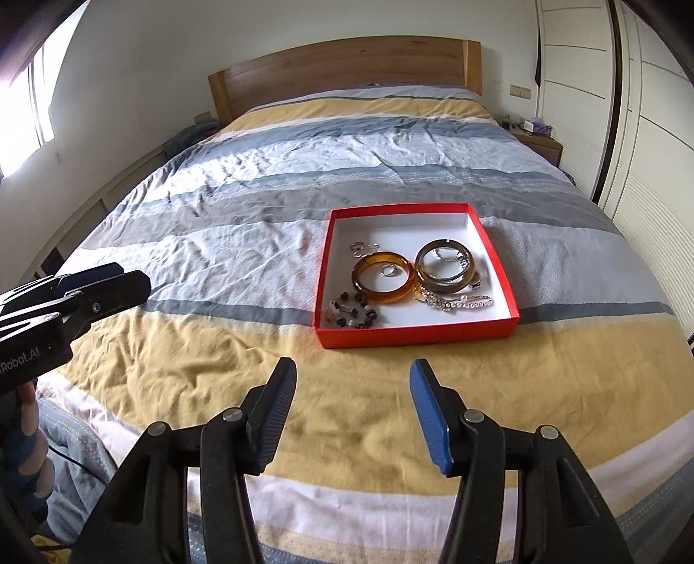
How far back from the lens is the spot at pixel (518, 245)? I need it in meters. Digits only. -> 0.335
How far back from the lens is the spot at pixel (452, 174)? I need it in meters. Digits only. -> 0.523
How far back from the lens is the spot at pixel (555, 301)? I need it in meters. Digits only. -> 0.263
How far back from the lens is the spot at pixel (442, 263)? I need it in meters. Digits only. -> 0.330
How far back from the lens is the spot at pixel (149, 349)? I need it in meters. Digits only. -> 0.284
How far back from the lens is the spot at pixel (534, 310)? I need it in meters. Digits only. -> 0.261
